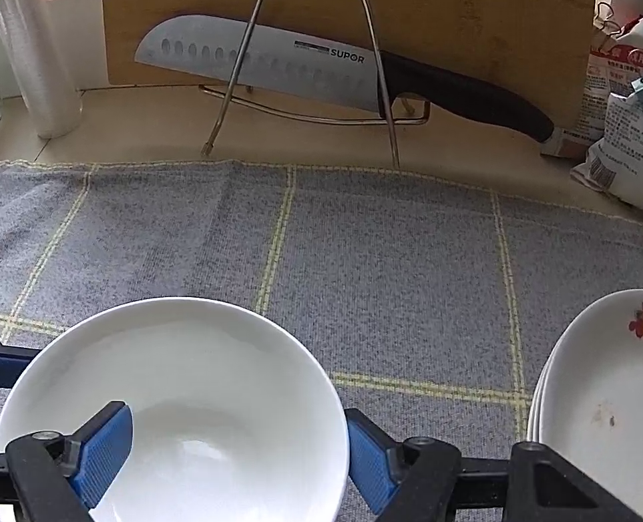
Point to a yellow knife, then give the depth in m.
The camera can't see the yellow knife from here.
From the camera, how far is the knife located at column 318, row 63? I need it in m. Use a full sentence.
The camera is separated from the knife located at column 318, row 63 by 0.32 m.
Which is the more distant of the spot at pixel column 565, row 439 and the top bowl? Use a full sentence.
Between the spot at pixel column 565, row 439 and the top bowl, the object deeper in the scene is the spot at pixel column 565, row 439.
From the camera, how far is the spot at pixel column 304, row 89? I need it in m. Use a full sentence.
Looking through the camera, the spot at pixel column 304, row 89 is about 0.33 m away.
